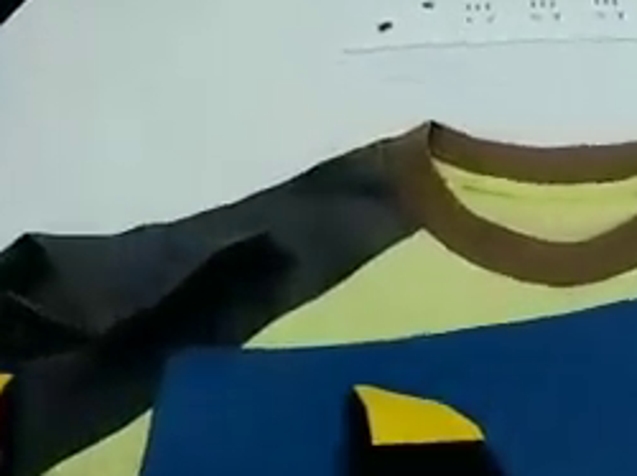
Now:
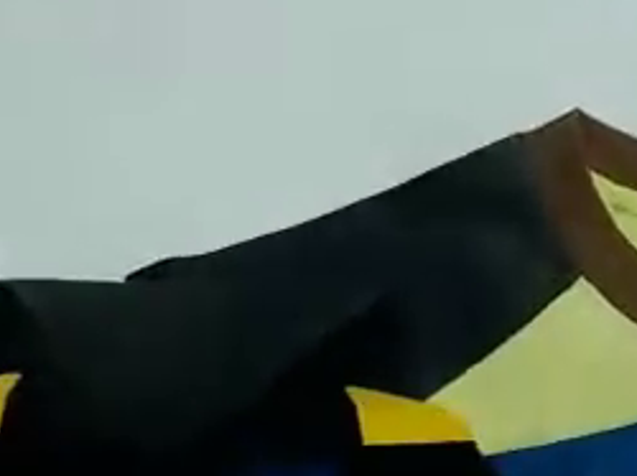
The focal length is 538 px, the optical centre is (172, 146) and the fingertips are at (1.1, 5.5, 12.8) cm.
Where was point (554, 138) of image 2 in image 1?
[409, 142]
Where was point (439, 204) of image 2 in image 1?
[318, 186]
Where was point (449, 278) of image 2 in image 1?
[316, 231]
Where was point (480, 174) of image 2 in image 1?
[348, 166]
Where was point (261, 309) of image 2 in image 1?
[191, 247]
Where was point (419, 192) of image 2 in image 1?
[307, 178]
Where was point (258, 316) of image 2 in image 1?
[187, 251]
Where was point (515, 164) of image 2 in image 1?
[376, 159]
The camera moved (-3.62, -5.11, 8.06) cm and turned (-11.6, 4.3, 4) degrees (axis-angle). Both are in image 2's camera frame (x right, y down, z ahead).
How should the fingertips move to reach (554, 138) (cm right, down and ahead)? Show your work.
Same point in image 1: (409, 142)
Lens distortion: too large to triangulate
Depth by eye ≈ 13.9 cm
Right of the camera ≈ 12.1 cm
Down from the camera ≈ -0.2 cm
From the fingertips = (right, down, depth) - fingertips = (12.1, -0.2, 13.9) - (1.1, 5.5, 12.8) = (11.0, -5.7, 1.1) cm
Between the fingers? no
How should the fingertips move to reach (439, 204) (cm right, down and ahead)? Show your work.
Same point in image 1: (318, 186)
Lens distortion: too large to triangulate
Depth by eye ≈ 15.1 cm
Right of the camera ≈ 8.2 cm
Down from the camera ≈ 1.8 cm
From the fingertips = (right, down, depth) - fingertips = (8.2, 1.8, 15.1) - (1.1, 5.5, 12.8) = (7.1, -3.7, 2.3) cm
Between the fingers? no
